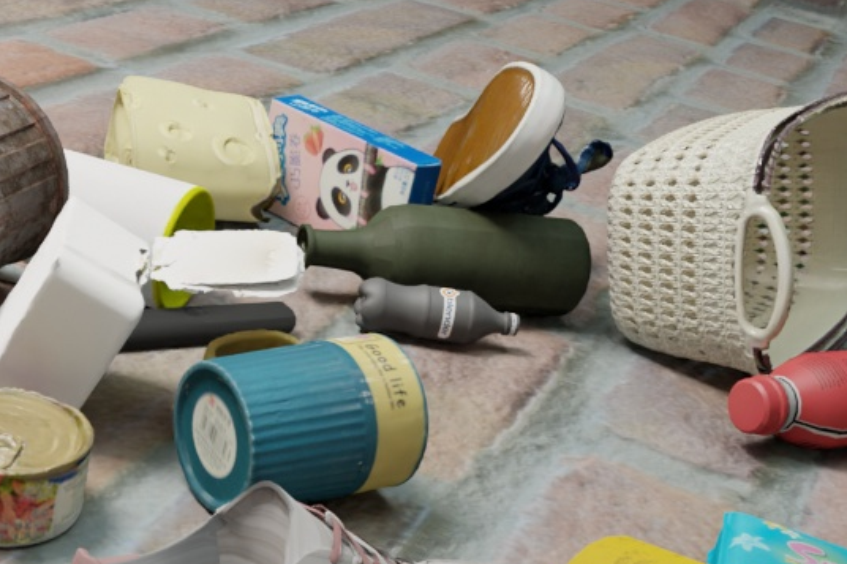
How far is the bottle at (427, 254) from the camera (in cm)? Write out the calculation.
Edge pixels: (296, 241), (590, 271)
Actual size ≈ 20.7 cm
Size in pixels = √((590 - 296)² + (271 - 241)²) = 296 px
Focal length ≈ 1450 px
Distance = focal length · actual size / size in pixels = 1450 · 20.7 / 296 = 101.4 cm
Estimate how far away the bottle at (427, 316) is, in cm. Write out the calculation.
Edge pixels: (354, 303), (519, 326)
Actual size ≈ 11.1 cm
Size in pixels = √((519 - 354)² + (326 - 303)²) = 167 px
Distance = focal length · actual size / size in pixels = 1450 · 11.1 / 167 = 96.4 cm
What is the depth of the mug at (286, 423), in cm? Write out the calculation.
Edge pixels: (175, 444), (427, 404)
Actual size ≈ 13.3 cm
Size in pixels = √((427 - 175)² + (444 - 404)²) = 255 px
Distance = focal length · actual size / size in pixels = 1450 · 13.3 / 255 = 75.6 cm
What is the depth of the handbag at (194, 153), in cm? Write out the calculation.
Edge pixels: (105, 133), (281, 168)
Actual size ≈ 13.4 cm
Size in pixels = √((281 - 105)² + (168 - 133)²) = 179 px
Distance = focal length · actual size / size in pixels = 1450 · 13.4 / 179 = 108.5 cm
